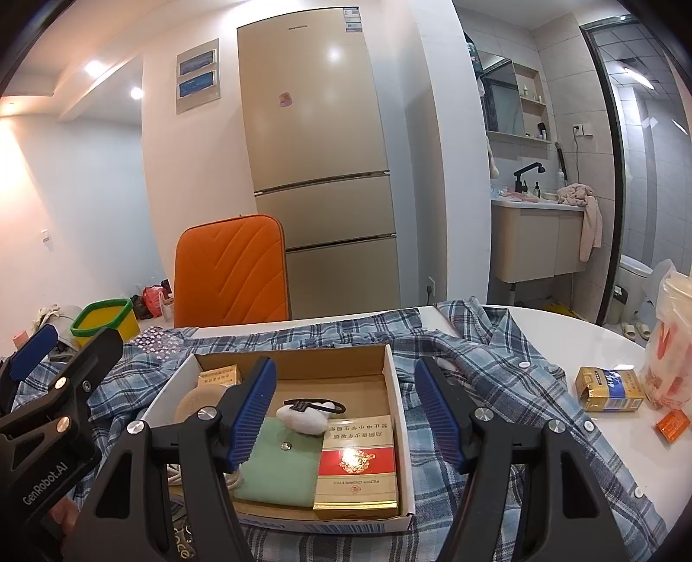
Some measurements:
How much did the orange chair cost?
The photo can't tell me that.
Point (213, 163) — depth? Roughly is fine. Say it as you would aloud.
fifty-two inches
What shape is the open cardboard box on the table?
Rectangular.
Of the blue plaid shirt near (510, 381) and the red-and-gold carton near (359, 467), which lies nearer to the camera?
the red-and-gold carton
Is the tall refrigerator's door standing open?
No, it's closed.
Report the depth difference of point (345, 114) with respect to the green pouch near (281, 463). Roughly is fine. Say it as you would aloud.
twenty-six inches
